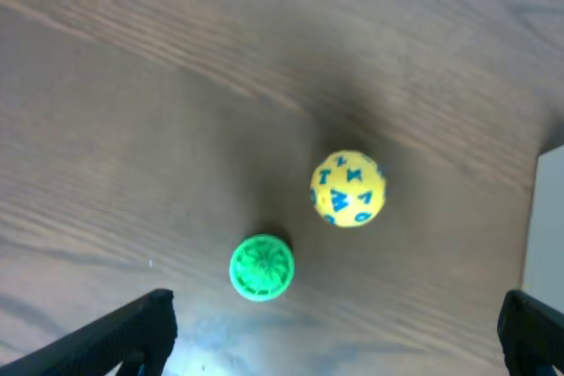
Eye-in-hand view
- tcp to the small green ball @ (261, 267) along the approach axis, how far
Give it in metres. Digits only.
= 0.144
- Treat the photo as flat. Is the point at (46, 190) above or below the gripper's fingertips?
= above
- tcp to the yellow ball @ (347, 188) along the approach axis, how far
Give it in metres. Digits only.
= 0.166
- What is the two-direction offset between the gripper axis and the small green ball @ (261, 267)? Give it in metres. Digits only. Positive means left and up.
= (0.056, -0.103)
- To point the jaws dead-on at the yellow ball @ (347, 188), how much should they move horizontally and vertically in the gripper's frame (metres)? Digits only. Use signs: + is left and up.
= (-0.011, -0.044)
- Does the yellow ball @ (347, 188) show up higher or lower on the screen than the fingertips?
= higher
